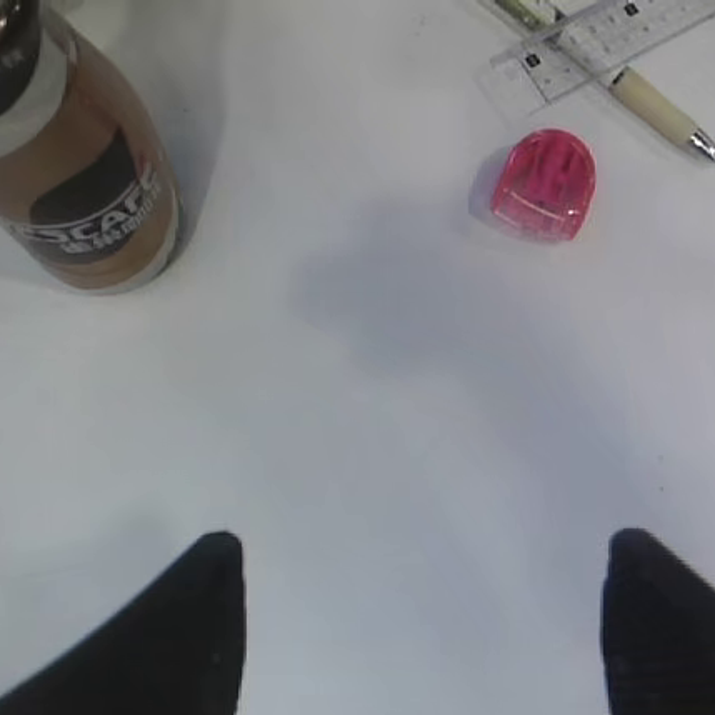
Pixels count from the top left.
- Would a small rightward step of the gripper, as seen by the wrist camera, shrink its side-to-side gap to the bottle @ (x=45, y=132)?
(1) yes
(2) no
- 2
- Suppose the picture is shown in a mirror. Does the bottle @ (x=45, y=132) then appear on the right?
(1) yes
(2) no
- 1
